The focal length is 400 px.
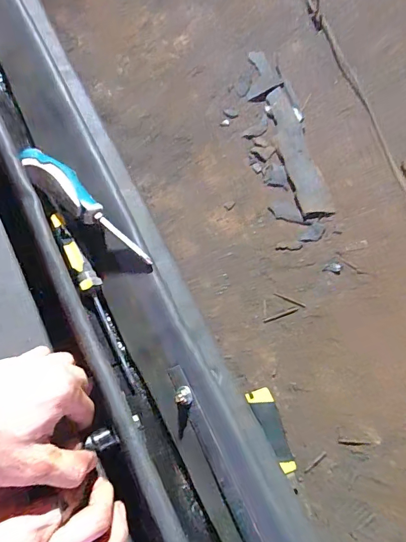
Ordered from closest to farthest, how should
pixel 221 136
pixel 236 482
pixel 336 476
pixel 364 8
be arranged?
pixel 236 482
pixel 336 476
pixel 221 136
pixel 364 8

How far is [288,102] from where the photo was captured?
78.4cm

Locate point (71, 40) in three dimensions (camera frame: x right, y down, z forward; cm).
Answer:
(-26.9, -47.0, 80.5)

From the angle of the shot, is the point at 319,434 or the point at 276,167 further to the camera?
the point at 276,167

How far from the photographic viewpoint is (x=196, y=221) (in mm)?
713

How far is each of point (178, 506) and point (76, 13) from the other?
934 mm

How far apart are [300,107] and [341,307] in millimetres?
401

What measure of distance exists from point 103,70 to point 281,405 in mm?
712

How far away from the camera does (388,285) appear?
0.688m

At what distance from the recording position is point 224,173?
0.738m

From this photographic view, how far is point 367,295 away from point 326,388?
0.174 meters

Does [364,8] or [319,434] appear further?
[364,8]

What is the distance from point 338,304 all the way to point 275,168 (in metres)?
0.273

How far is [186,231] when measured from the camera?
2.321 feet

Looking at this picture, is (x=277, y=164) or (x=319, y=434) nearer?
(x=319, y=434)

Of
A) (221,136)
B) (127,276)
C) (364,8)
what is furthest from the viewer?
(364,8)

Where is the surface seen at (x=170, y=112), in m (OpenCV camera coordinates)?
(-0.063, -0.312, 0.779)

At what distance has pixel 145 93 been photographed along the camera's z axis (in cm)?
79.1

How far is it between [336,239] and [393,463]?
370mm

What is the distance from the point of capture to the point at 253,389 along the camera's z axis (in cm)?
62.3

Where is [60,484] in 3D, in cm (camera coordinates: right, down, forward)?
(-9.3, 13.9, 25.8)

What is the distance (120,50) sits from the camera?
82.1 cm

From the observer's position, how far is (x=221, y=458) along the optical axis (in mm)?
330
